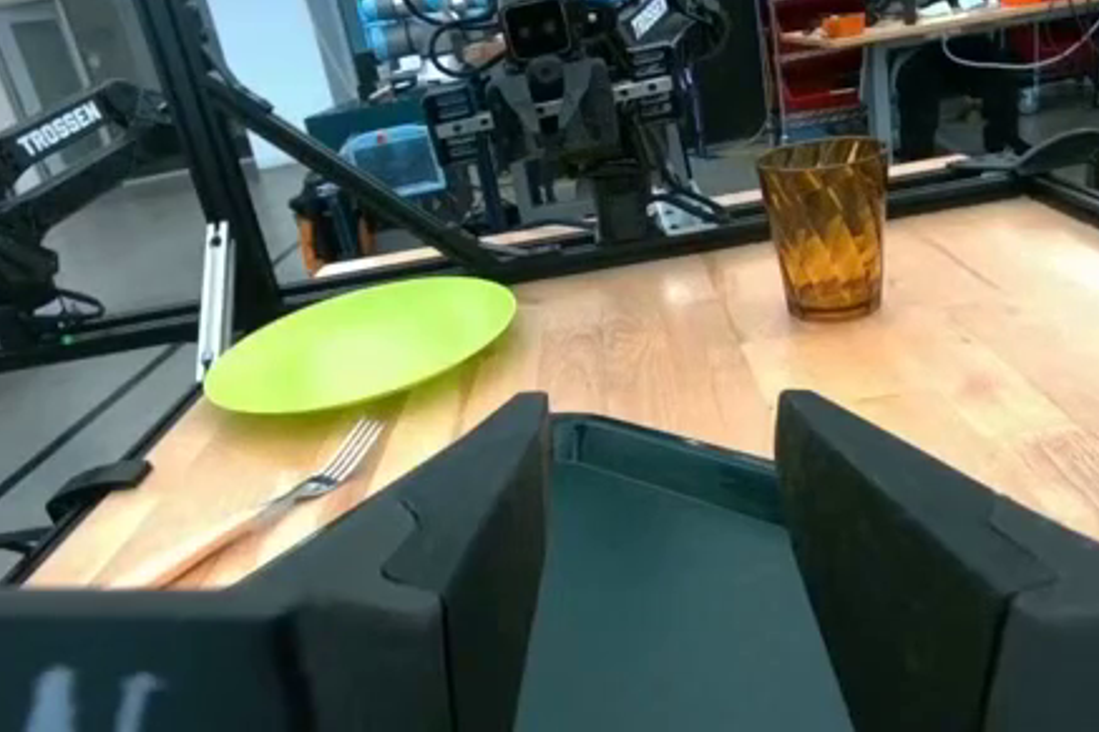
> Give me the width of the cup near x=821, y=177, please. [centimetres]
My estimate is 7.1 centimetres.
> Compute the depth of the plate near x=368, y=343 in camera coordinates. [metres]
Depth: 0.646 metres.
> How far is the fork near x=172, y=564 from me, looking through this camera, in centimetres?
It's about 39.7 centimetres away.
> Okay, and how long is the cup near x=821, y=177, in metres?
Roughly 0.121 metres.
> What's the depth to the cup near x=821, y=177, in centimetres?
Somewhere near 50.0 centimetres.
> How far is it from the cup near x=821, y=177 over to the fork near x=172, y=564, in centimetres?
The distance is about 41.8 centimetres.
